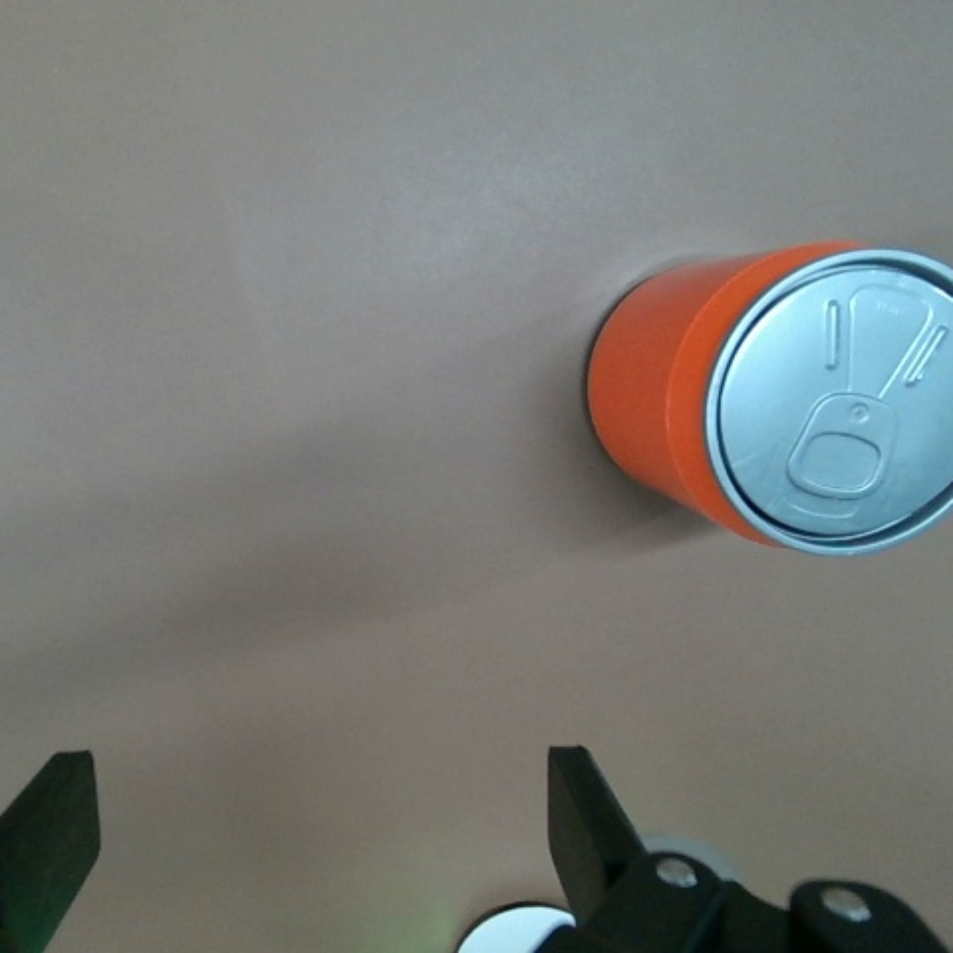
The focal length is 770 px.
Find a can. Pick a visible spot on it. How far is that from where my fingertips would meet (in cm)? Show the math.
Where the fingertips would meet: pixel (323, 759), depth ≈ 16.4 cm
Can: pixel (803, 392), depth ≈ 41.0 cm
Ahead = object depth − fingertip depth = 41.0 − 16.4 = 24.6 cm
Right of the fingertips ≈ 24.1 cm
Down from the fingertips ≈ -10.7 cm
Distance = √(ahead² + right² + down²) = √(24.6² + 24.1² + (-10.7)²) = 36.1 cm
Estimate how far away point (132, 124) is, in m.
0.567
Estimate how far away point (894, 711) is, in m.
0.664
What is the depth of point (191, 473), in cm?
62.2
